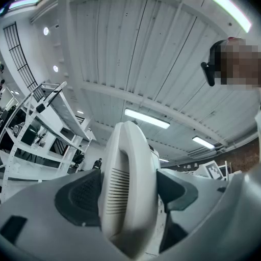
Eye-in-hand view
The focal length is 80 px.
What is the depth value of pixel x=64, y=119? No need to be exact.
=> 158 cm
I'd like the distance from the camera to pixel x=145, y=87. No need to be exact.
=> 163 cm
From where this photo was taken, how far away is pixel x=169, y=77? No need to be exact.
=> 128 cm
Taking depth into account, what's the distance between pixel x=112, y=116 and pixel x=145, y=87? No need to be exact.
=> 169 cm
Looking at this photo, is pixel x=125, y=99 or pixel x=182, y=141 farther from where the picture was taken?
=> pixel x=182, y=141
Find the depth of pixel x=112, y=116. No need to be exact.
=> 286 cm
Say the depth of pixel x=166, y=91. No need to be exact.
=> 155 cm
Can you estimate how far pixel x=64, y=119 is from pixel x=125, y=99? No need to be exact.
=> 163 cm
